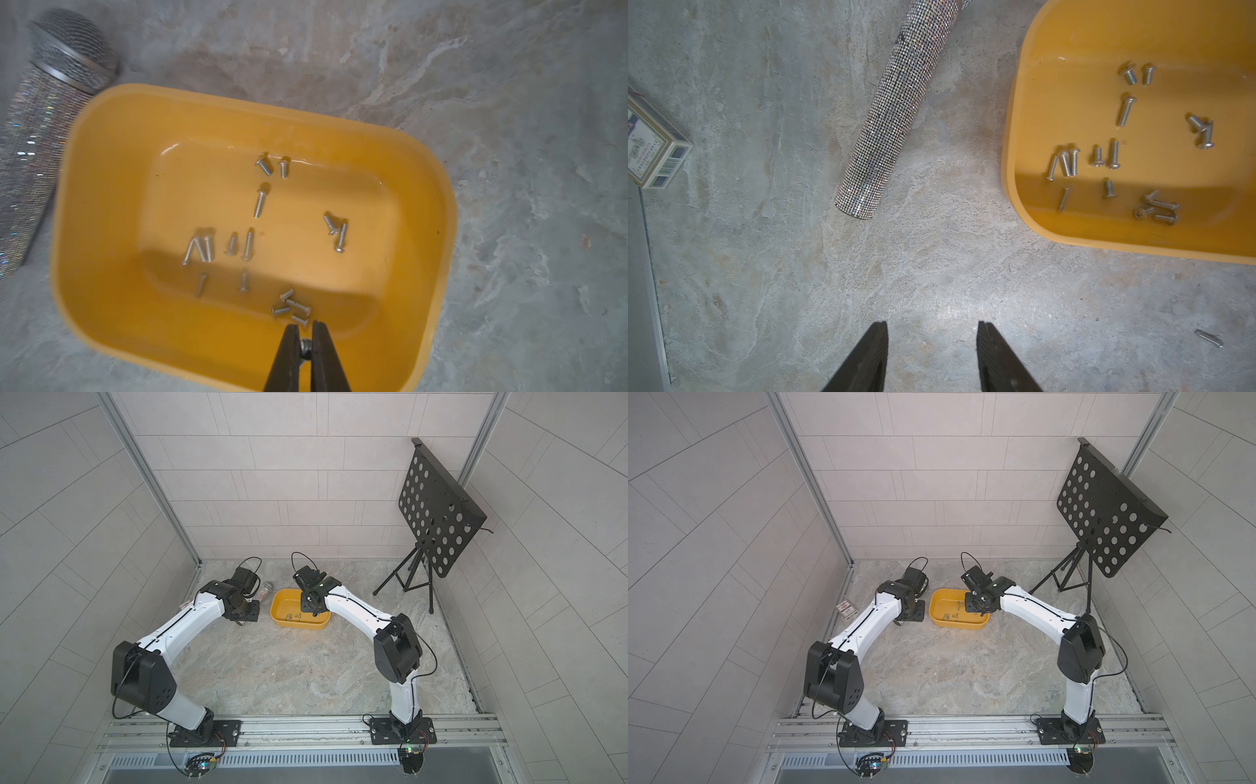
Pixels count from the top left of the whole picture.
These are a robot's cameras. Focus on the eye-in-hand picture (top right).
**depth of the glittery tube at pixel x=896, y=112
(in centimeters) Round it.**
18

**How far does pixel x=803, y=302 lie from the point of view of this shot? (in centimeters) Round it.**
24

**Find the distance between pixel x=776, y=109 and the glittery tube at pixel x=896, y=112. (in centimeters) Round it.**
13

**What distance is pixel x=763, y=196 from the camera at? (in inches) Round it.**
9

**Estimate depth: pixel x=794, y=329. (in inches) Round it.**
10

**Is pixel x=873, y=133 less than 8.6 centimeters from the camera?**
no

